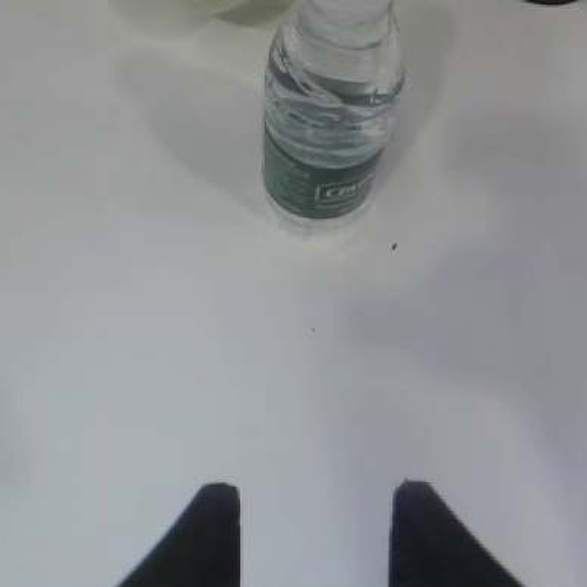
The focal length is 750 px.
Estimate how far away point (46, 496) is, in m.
0.368
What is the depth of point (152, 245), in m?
0.407
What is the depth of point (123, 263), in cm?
40.4
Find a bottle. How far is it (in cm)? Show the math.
Position in the image: (332, 123)
Endpoints: (263, 110), (396, 110)
Apparent size = 396 - 263 = 133 px
True size: about 5.7 cm
Distance = focal length * true size / apparent size = 750 * 5.7 / 133 = 32.1 cm
